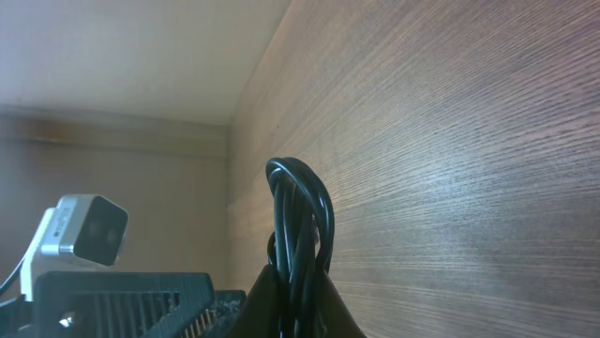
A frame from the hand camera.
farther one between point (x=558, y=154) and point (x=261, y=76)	point (x=261, y=76)
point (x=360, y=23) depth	33.9 cm
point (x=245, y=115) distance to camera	79.6 cm
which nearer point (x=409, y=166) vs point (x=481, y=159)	point (x=481, y=159)
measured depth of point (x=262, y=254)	60.8 cm
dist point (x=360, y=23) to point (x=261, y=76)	37.6 cm
